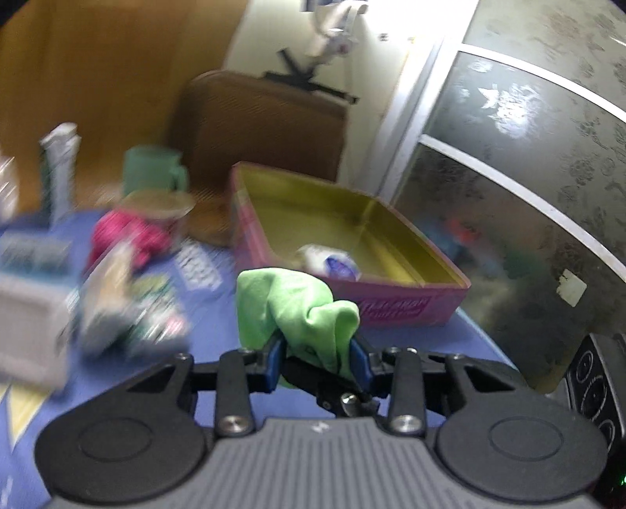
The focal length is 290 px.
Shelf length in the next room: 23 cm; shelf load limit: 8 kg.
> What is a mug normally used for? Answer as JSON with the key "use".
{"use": "drinking hot or cold beverages"}
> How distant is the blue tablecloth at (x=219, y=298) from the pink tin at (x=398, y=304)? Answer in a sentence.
I get 0.186 meters.
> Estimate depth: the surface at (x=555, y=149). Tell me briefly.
About 0.390 meters.
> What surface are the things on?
They are on a table covered with a blue cloth.
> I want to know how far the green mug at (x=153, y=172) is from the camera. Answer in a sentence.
It's 0.320 meters away.
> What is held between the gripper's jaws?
It is a piece of light green cloth.
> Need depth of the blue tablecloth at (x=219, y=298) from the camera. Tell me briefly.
0.275 meters.
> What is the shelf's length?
The shelf's length is 23 cm.
